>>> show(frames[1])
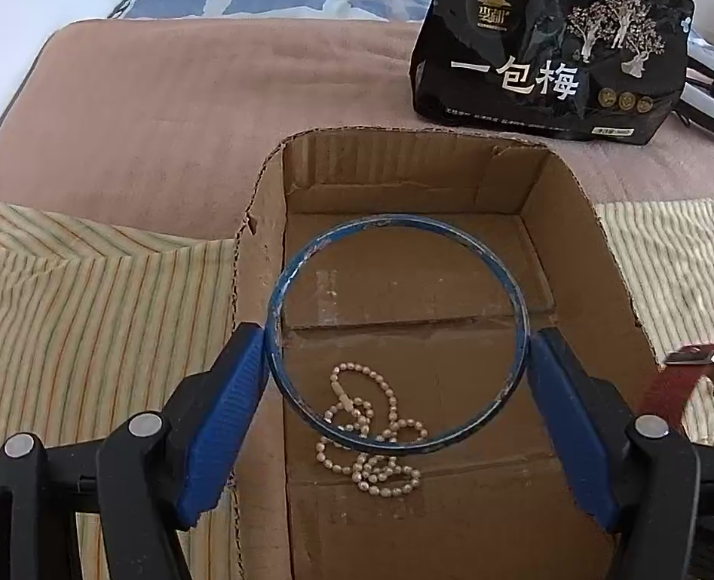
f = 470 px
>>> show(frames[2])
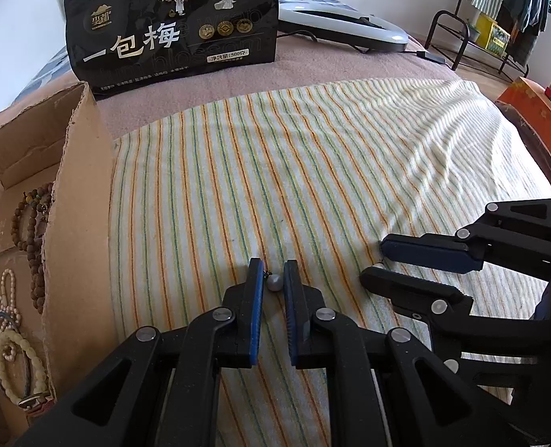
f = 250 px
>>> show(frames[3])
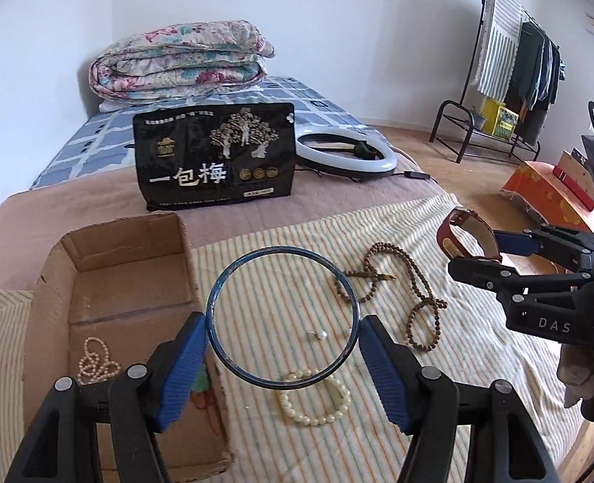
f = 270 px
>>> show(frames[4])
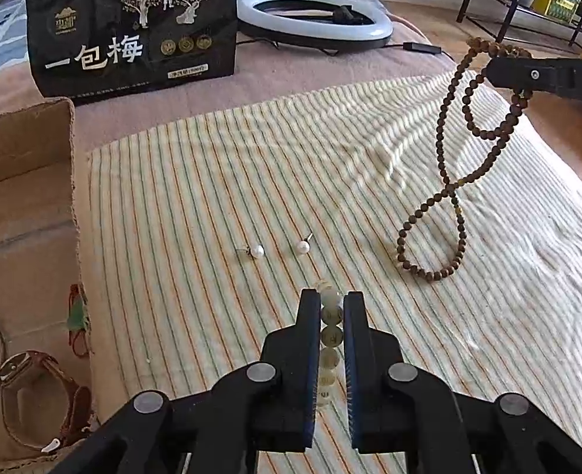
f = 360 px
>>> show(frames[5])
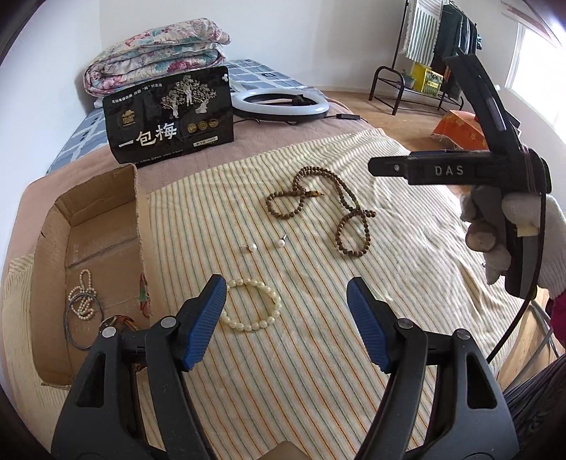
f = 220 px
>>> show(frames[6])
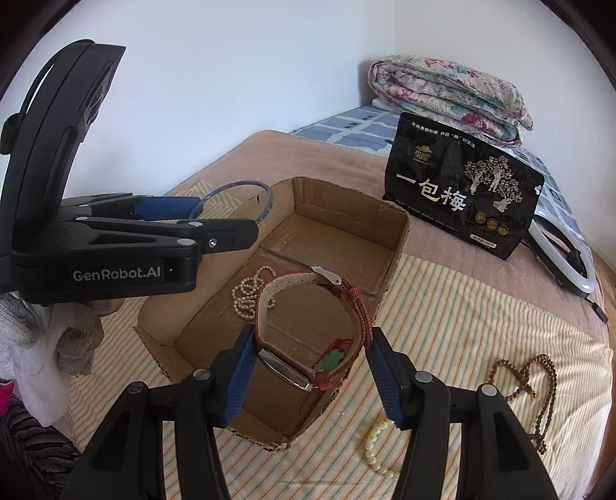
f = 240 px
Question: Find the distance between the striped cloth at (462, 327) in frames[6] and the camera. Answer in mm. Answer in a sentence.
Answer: The striped cloth at (462, 327) in frames[6] appears at a camera distance of 218 millimetres.

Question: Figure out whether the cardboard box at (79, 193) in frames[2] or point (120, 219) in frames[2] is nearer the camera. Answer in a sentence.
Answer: The nearer to the camera, of point (120, 219) in frames[2] and the cardboard box at (79, 193) in frames[2], is the cardboard box at (79, 193) in frames[2].

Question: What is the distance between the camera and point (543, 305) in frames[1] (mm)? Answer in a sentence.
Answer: Point (543, 305) in frames[1] lies at roughly 257 millimetres from the camera.

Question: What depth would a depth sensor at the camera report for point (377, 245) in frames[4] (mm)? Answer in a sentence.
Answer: The camera sees point (377, 245) in frames[4] at a depth of 266 millimetres.

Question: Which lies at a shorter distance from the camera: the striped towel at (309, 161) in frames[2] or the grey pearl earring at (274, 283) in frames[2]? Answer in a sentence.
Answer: Checking the striped towel at (309, 161) in frames[2] against the grey pearl earring at (274, 283) in frames[2], the one with less depth is the grey pearl earring.

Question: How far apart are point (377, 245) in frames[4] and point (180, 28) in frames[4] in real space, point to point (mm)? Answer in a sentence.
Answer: Measured in 3D, the distance from point (377, 245) in frames[4] to point (180, 28) in frames[4] is 298 millimetres.

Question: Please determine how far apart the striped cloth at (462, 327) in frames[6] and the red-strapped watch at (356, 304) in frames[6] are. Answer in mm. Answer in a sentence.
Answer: Between the striped cloth at (462, 327) in frames[6] and the red-strapped watch at (356, 304) in frames[6], the distance is 187 millimetres.

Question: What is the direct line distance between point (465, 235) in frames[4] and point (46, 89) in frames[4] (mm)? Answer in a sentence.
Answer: Measured point to point, point (465, 235) in frames[4] and point (46, 89) in frames[4] are 447 millimetres apart.

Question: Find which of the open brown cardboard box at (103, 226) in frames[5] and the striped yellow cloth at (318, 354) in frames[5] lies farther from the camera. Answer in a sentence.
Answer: Measured from the camera, the farther of the open brown cardboard box at (103, 226) in frames[5] and the striped yellow cloth at (318, 354) in frames[5] is the open brown cardboard box.

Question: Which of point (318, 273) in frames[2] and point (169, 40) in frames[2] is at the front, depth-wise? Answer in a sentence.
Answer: Between point (169, 40) in frames[2] and point (318, 273) in frames[2], the nearer to the camera turns out to be point (318, 273) in frames[2].

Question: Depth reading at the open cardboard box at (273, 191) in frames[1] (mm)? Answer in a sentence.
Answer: The distance between the lens and the open cardboard box at (273, 191) in frames[1] is 241 millimetres.

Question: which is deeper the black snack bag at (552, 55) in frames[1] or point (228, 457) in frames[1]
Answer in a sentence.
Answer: Looking at the black snack bag at (552, 55) in frames[1] and point (228, 457) in frames[1], the one further back is the black snack bag at (552, 55) in frames[1].

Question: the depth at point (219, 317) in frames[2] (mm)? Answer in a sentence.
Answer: The camera depth at point (219, 317) in frames[2] is 78 millimetres.

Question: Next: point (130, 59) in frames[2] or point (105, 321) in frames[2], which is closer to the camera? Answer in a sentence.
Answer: Checking point (130, 59) in frames[2] against point (105, 321) in frames[2], the one with less depth is point (105, 321) in frames[2].

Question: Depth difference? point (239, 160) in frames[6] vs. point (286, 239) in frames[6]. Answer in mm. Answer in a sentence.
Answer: Measured from the camera, point (239, 160) in frames[6] sits behind point (286, 239) in frames[6] by 172 millimetres.

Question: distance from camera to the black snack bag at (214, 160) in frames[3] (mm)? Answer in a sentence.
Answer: Measured from the camera, the black snack bag at (214, 160) in frames[3] is 366 millimetres away.

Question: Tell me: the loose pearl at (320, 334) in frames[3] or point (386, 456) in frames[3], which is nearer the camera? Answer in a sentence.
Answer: Looking at the loose pearl at (320, 334) in frames[3] and point (386, 456) in frames[3], what sits nearer the lens is point (386, 456) in frames[3].

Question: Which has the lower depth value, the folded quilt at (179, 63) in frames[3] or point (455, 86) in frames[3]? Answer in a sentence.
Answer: The nearer to the camera, of the folded quilt at (179, 63) in frames[3] and point (455, 86) in frames[3], is the folded quilt at (179, 63) in frames[3].

